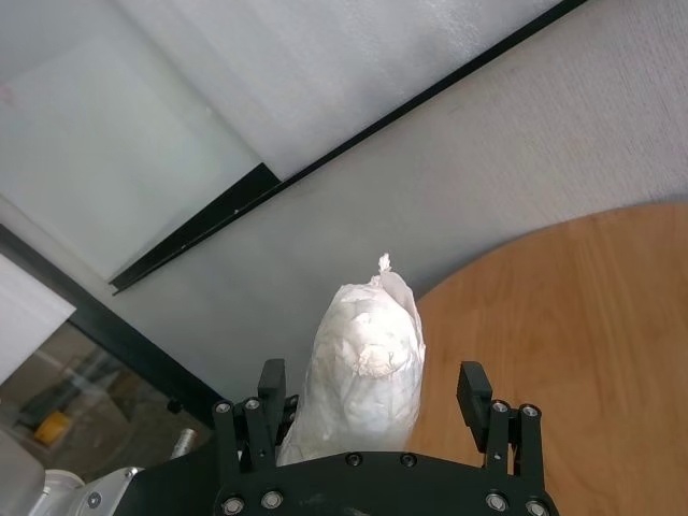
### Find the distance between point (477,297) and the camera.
0.564 metres

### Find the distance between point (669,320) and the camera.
0.364 metres

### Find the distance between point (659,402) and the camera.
0.324 metres

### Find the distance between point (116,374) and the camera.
2.912 metres

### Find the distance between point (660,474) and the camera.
0.292 metres

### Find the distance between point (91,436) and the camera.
3.030 metres

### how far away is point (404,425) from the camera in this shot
0.151 metres

